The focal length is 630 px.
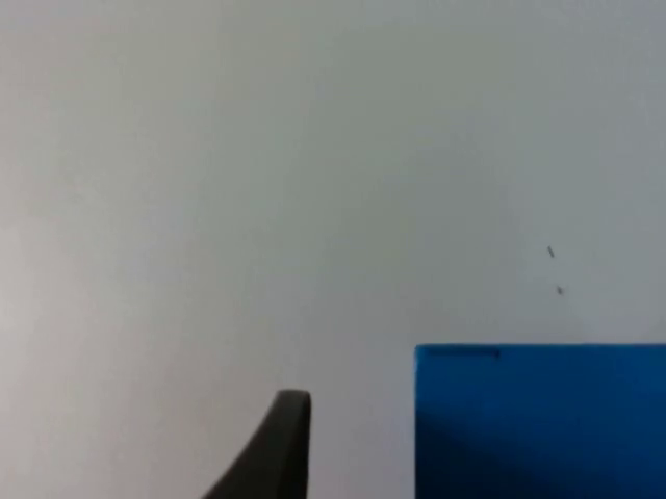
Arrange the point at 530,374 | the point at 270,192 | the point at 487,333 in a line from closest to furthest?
the point at 530,374, the point at 487,333, the point at 270,192

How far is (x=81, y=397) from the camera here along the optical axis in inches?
7.74

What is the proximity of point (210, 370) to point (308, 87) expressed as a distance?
0.312ft

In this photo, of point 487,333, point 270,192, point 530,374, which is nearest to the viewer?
point 530,374

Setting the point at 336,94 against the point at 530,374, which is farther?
the point at 336,94

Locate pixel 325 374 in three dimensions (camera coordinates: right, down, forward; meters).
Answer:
(-0.002, 0.031, 0.184)

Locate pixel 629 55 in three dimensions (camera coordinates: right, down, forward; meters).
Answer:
(0.088, -0.063, 0.189)

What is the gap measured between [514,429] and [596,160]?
97mm

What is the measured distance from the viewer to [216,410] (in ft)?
0.617

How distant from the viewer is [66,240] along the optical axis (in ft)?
0.686

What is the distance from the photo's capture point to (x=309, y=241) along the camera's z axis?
194 millimetres

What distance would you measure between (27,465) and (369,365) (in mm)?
109

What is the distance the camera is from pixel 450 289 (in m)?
0.183

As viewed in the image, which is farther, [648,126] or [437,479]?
[648,126]

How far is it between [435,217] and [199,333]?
8.0cm

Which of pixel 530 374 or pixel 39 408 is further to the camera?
pixel 39 408

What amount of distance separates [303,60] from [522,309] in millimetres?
106

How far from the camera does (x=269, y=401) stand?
0.610 feet

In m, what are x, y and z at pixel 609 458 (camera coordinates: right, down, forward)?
(0.051, 0.035, 0.117)

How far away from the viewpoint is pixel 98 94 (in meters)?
0.219

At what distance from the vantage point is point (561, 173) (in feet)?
0.606

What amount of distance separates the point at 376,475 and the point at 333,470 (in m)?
0.012

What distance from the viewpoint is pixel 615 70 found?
0.188 meters
